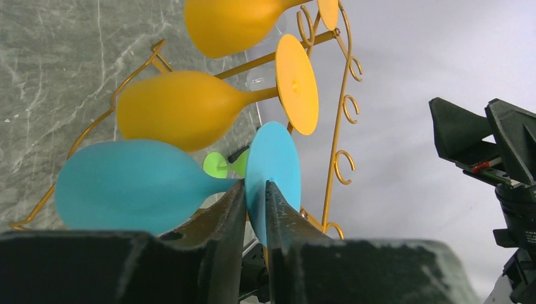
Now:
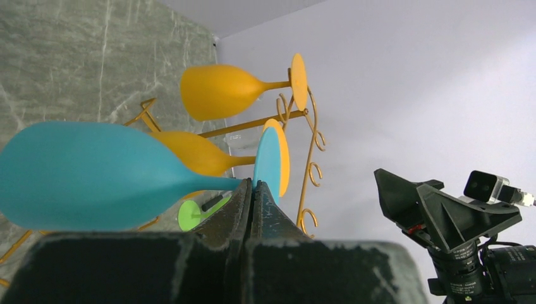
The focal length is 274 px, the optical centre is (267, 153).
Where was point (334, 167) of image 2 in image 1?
[374, 109]
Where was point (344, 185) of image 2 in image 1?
[386, 129]
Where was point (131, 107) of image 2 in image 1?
[139, 53]
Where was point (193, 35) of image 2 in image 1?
out of view
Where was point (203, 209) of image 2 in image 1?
[230, 161]
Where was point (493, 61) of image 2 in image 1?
out of view
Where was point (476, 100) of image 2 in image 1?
out of view
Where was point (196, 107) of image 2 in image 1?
[204, 40]
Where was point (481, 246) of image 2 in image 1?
out of view
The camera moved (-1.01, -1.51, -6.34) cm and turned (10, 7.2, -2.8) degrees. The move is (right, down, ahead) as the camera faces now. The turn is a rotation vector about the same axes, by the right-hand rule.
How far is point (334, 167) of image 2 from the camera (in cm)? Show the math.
Match in image 1: (374, 109)
Lens distortion: small
Corrected for the turn = (374, 109) rotated by (-10, -7.2, 2.8) degrees = (336, 162)
Disparity in y = 162 − 167 = -5 px, too small to triangulate
Depth by eye ≈ 76.2 cm
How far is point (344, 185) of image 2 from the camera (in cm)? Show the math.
Match in image 1: (386, 129)
Lens distortion: small
Corrected for the turn = (386, 129) rotated by (-10, -7.2, 2.8) degrees = (347, 182)
Disparity in x = 347 − 344 = 3 px, too small to triangulate
Depth by eye ≈ 75.4 cm
